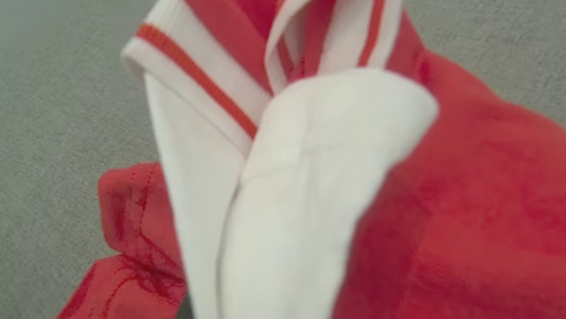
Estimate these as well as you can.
> Looking at this photo, what's the depth of point 25,105 (m)?
Maybe 0.308 metres.
> Let me check the distance from point 68,110 to point 523,28. Answer in m.
~0.249 metres
> I'd like the distance from the camera to point 3,87. Answer in m.
0.339 metres or so.
> Which is closest to the camera between point 34,256 and point 68,110?
Pretty sure it's point 34,256.
> How much distance separates the camera from point 123,8 (m)?
The camera is 0.357 metres from point 123,8.
> Camera distance of point 60,184 (m)?
About 0.243 metres from the camera.
> How far is point 123,8 to point 60,184 (m)?
Best guess: 0.172 metres.
